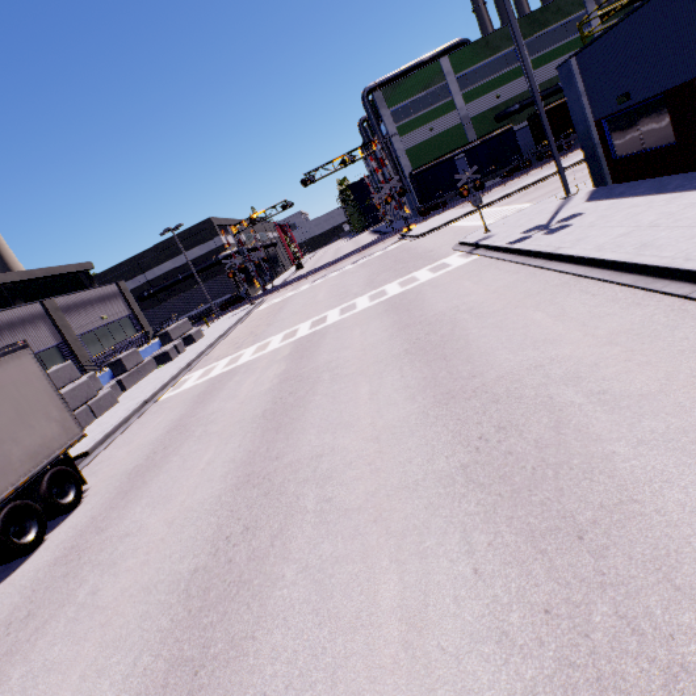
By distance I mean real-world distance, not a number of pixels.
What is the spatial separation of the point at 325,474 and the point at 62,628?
4.02 meters

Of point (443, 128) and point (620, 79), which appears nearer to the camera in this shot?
point (620, 79)

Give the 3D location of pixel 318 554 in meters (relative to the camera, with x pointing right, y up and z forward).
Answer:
(-0.35, -2.34, 4.88)

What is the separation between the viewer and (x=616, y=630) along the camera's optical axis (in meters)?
2.96

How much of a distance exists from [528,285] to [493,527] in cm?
764

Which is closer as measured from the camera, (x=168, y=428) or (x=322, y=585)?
(x=322, y=585)

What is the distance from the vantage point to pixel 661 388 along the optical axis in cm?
496

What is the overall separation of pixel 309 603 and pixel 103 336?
27962mm

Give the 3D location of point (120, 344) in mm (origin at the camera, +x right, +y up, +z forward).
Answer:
(-15637, 254, 28331)

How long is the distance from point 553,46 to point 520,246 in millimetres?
47046

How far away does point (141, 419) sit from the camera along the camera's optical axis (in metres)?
15.8

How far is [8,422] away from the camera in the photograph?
29.4 feet

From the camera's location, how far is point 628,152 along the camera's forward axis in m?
15.1

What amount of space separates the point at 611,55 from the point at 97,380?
25242 millimetres

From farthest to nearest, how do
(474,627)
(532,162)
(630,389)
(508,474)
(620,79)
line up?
1. (532,162)
2. (620,79)
3. (630,389)
4. (508,474)
5. (474,627)

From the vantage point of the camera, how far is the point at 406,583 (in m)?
4.02

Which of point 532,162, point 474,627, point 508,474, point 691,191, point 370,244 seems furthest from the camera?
point 532,162

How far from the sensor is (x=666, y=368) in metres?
5.24

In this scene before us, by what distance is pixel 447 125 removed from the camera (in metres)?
47.5

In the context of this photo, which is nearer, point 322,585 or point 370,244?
point 322,585

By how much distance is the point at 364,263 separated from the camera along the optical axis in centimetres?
3312

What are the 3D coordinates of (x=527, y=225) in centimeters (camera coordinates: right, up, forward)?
(690, 477, 1625)

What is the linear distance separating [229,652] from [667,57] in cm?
1687
